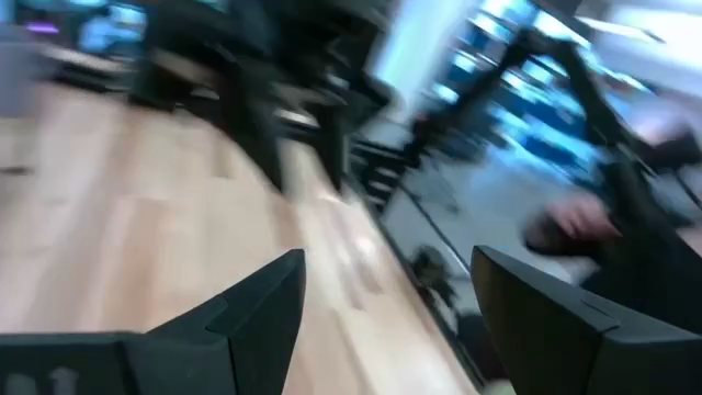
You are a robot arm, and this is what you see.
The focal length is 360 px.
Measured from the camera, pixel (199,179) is 51.4 cm away.
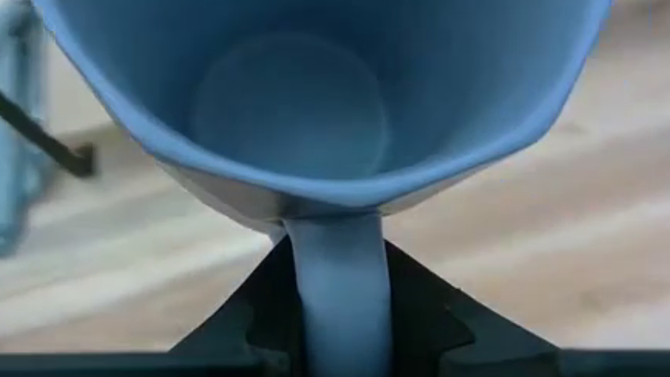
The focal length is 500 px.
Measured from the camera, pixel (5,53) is 31.3 cm away.
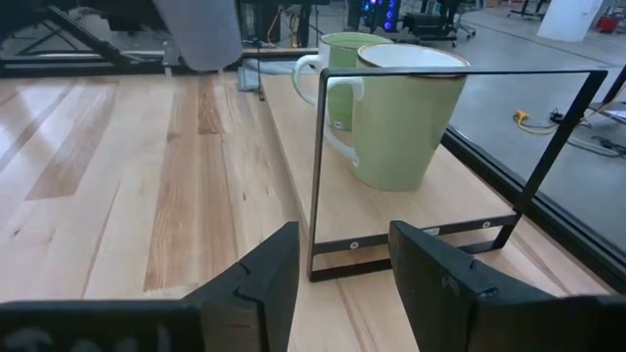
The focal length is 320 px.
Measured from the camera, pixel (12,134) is 43.8 cm away.
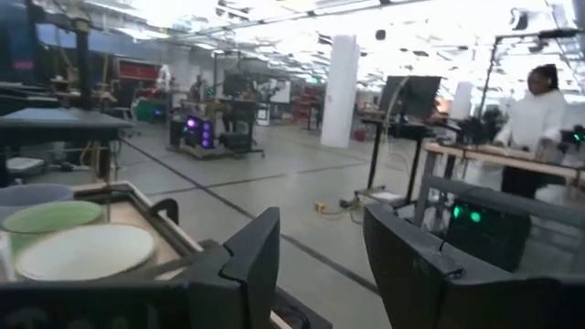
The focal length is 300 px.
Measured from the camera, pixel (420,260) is 6.6 cm away.
